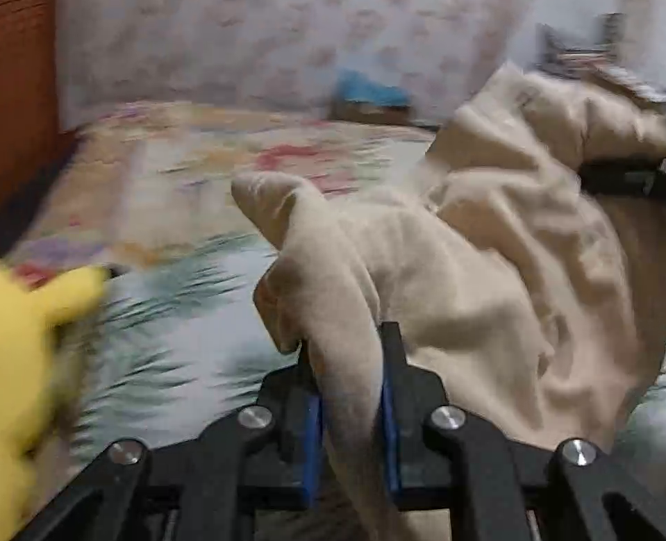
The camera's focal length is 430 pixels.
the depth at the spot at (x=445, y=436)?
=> 0.070 m.
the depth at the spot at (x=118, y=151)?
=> 0.930 m.
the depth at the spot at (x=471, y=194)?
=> 0.175 m.
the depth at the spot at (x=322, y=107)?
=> 1.977 m.
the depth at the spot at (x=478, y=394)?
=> 0.121 m.
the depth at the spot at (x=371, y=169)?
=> 1.161 m.
